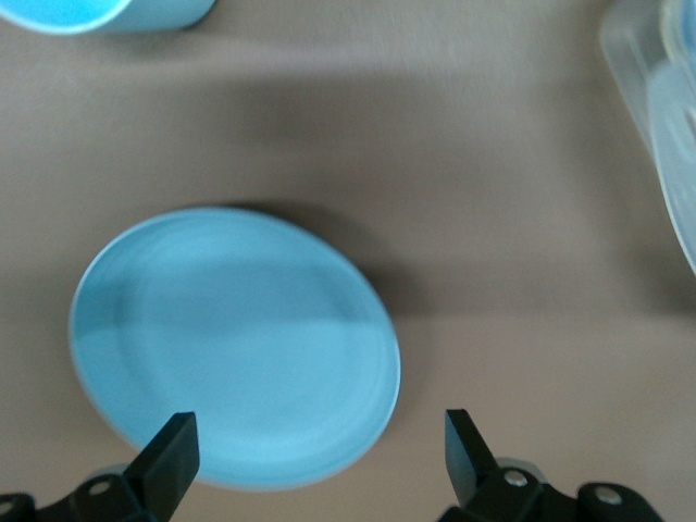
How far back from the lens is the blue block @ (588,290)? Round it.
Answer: not in frame
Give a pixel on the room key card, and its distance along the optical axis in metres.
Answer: no room key card in this image
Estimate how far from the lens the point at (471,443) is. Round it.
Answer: about 0.12 meters
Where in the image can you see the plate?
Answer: (235,343)
